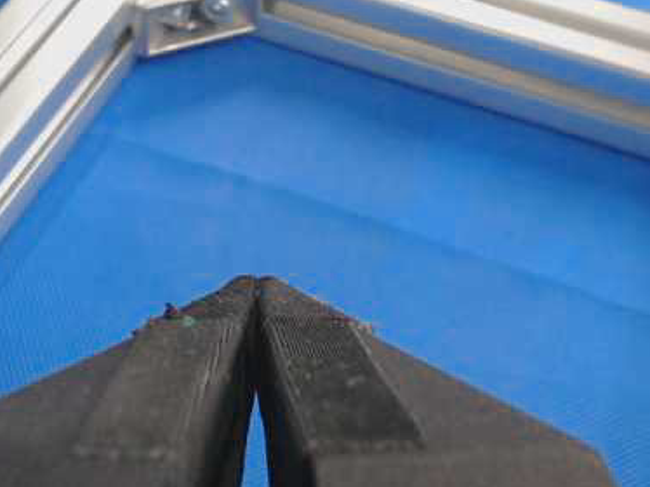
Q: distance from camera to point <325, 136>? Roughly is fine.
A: Maybe 32 cm.
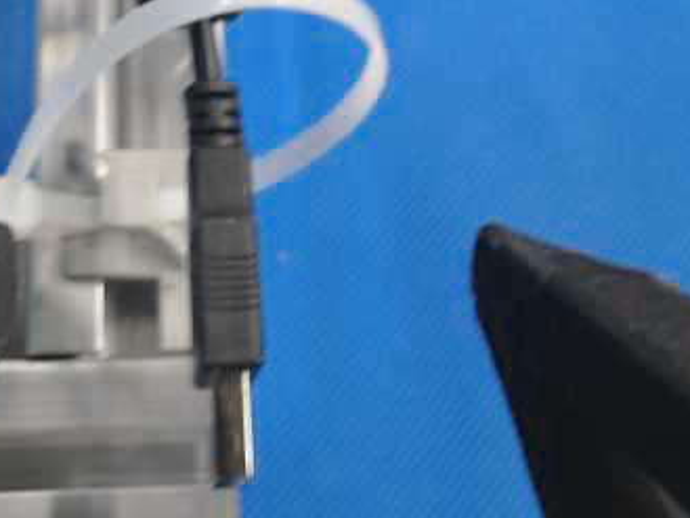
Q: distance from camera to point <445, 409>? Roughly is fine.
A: Maybe 22 cm.
